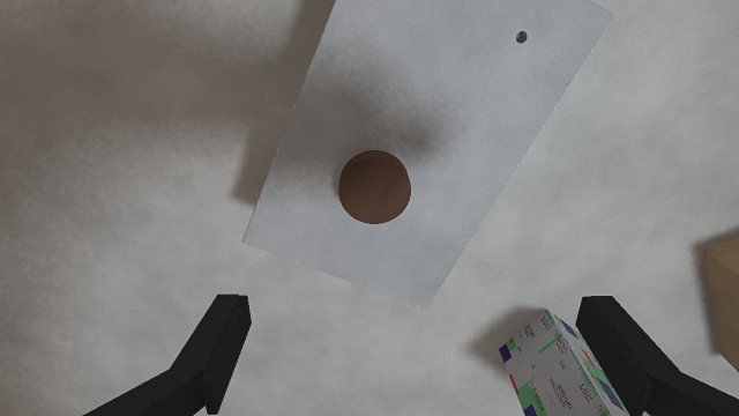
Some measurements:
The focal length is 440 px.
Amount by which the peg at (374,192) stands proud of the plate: 0.4 inches
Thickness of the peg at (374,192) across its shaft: 1.2 inches
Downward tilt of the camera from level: 64 deg
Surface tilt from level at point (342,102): 0 deg
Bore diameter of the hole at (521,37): 0.2 inches
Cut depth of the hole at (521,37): 0.2 inches
